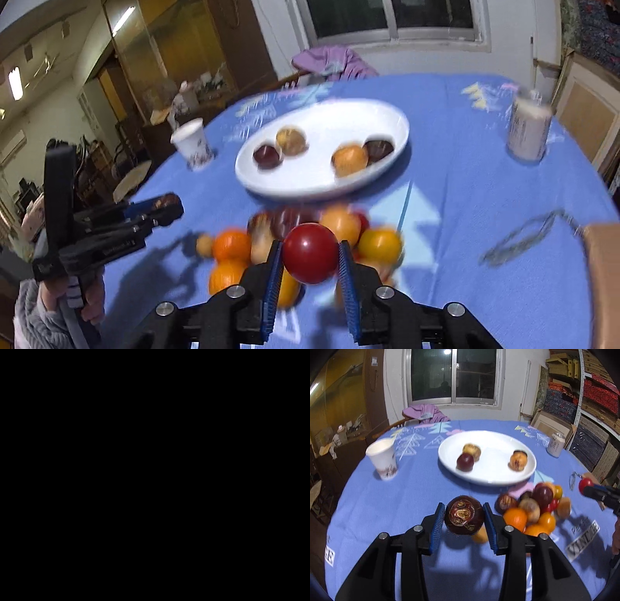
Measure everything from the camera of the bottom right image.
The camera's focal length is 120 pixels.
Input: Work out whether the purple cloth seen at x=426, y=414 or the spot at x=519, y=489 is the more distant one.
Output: purple cloth seen at x=426, y=414
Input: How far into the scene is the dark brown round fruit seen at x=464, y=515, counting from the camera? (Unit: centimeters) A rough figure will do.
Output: 10
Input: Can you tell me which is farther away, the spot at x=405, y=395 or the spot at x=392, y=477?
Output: spot at x=405, y=395
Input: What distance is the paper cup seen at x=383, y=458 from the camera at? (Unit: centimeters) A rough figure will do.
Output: 21
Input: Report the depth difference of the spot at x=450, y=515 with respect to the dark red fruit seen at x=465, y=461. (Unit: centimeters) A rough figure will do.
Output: -14
